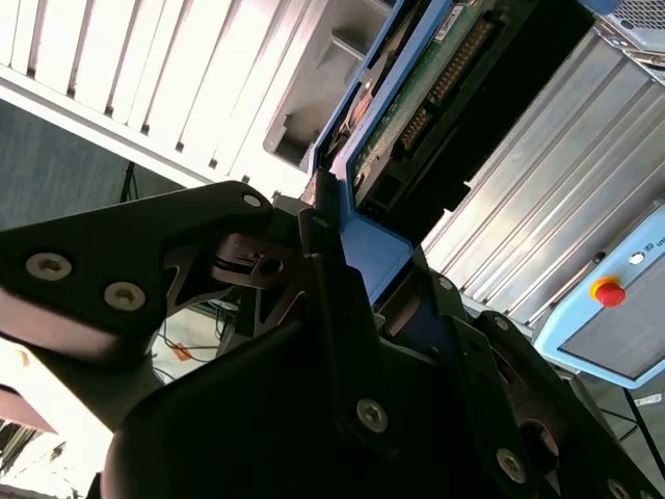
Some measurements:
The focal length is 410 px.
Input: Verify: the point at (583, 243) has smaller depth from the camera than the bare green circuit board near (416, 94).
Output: No.
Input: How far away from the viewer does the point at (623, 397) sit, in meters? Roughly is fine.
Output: 1.80 meters.
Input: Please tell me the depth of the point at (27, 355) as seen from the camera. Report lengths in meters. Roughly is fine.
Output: 0.07 meters.
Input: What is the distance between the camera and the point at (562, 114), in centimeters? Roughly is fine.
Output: 43 centimeters.
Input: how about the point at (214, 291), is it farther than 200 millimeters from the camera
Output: No.
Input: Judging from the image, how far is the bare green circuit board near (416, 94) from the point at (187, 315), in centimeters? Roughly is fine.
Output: 145 centimeters.
